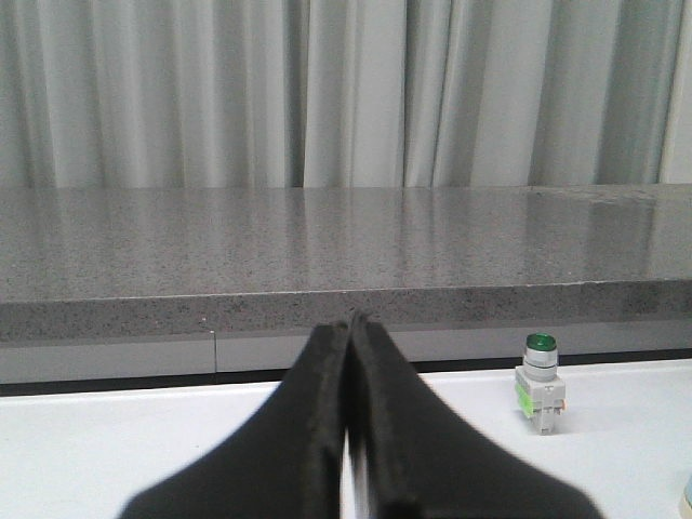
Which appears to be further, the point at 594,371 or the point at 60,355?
the point at 594,371

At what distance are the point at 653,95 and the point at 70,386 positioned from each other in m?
1.257

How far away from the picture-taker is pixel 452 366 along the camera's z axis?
567 millimetres

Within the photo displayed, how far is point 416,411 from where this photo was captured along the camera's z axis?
79mm

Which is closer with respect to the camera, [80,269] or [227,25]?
[80,269]

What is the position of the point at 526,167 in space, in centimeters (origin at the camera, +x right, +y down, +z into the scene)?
(40.2, -15.4, 119.5)

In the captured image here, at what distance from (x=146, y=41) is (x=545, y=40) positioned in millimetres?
815

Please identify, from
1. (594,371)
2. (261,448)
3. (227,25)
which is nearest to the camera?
(261,448)

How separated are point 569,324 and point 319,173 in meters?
0.686

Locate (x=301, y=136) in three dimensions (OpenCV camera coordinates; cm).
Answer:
(-9.7, -21.0, 112.5)

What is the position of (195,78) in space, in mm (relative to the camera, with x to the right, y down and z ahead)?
(-306, -316, 1073)

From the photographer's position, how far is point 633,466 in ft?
1.373

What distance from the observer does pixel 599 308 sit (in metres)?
0.555

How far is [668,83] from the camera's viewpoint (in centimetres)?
118.4

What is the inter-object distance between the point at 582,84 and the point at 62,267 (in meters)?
1.094

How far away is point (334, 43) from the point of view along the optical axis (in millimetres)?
1083

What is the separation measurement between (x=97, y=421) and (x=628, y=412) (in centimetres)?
47.8

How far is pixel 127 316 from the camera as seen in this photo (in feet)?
1.645

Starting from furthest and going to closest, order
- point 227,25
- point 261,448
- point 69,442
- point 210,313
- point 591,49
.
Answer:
point 591,49, point 227,25, point 210,313, point 69,442, point 261,448

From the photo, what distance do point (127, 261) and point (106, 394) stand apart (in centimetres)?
15.9

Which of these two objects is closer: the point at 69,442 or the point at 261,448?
the point at 261,448

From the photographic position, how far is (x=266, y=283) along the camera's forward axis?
539mm

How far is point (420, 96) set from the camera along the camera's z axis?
1.115m
